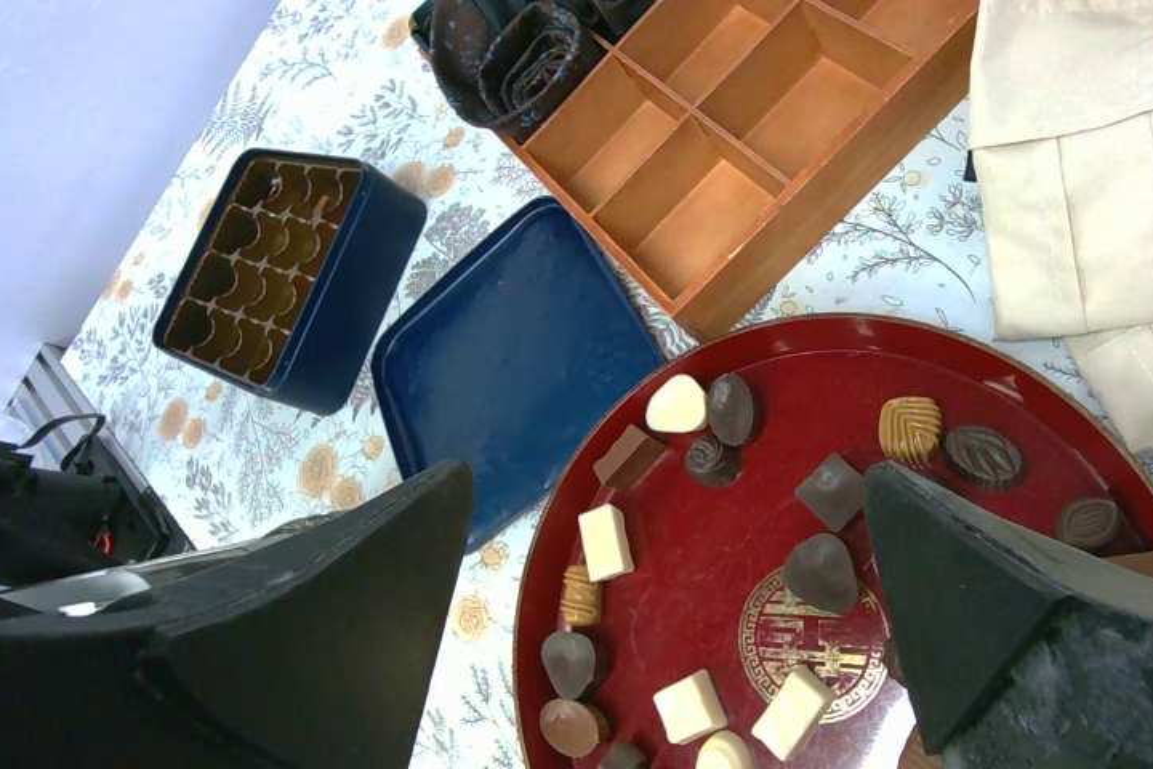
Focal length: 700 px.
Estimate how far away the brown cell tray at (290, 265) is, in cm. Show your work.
Actual size ≈ 17.3 cm
Edge pixels: (210, 366), (303, 164)
Apparent size = √((303 - 210)² + (366 - 164)²) = 222 px
Distance from the camera = focal length × actual size / apparent size = 700 × 17.3 / 222 = 54.5 cm
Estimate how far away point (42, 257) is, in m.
0.735
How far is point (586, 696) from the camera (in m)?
0.344
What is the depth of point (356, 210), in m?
0.485
